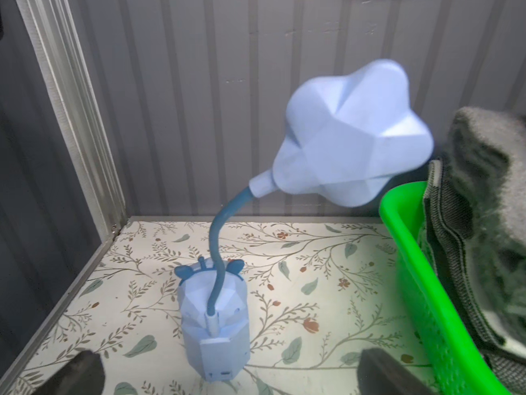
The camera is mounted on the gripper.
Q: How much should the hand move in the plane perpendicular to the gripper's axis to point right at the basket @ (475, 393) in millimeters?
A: Right by 128 mm, then down by 54 mm.
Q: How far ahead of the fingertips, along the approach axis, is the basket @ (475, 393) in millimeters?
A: 21 mm.
